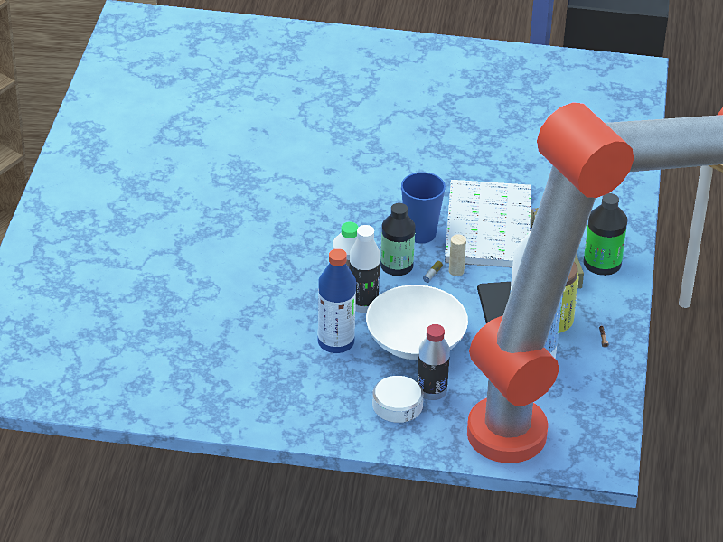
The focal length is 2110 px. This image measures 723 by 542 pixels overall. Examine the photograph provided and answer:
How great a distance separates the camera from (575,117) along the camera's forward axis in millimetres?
3141

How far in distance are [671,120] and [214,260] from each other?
0.960 metres

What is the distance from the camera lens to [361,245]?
3.631 m

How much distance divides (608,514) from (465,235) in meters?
0.925

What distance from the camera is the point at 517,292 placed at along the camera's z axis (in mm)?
3288

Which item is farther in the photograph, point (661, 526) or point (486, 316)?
point (661, 526)

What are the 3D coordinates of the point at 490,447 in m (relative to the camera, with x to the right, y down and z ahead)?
(0.210, 0.288, 3.433)

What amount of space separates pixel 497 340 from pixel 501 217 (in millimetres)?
586

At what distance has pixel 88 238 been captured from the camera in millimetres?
3852

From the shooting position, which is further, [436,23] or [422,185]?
[436,23]

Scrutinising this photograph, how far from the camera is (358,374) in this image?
360.0 centimetres

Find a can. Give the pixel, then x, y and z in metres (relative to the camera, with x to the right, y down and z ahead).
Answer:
(398, 398), at (0.061, 0.213, 3.508)

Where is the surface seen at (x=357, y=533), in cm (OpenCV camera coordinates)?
(-0.9, 55.2, 443.4)

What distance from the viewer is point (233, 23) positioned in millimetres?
4381

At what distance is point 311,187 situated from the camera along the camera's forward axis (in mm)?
3978

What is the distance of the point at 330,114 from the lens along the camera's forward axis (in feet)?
13.621

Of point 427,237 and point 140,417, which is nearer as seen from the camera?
point 140,417

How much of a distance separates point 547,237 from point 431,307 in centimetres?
52.9
